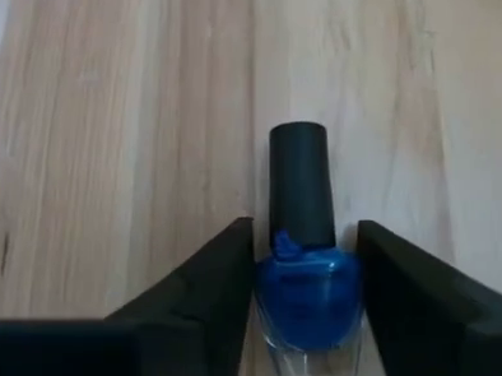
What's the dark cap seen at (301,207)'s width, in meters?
I'd say 0.015 meters.

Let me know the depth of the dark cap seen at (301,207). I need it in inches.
Roughly 3.8 inches.

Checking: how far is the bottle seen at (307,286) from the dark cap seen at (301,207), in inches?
It comes to 0.7 inches.

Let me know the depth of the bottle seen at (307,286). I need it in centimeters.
Close to 9.0 centimeters.

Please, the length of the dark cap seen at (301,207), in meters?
Probably 0.031 meters.

